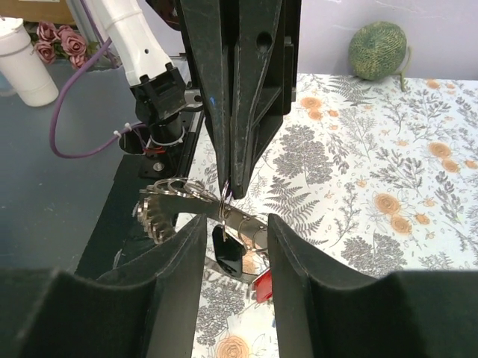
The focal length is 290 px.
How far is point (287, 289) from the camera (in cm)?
8.5
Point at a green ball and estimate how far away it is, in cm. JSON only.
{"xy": [377, 48], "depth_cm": 60.6}
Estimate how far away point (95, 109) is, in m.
0.65
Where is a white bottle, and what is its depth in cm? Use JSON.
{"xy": [22, 67], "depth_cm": 58.7}
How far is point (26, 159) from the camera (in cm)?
55.5
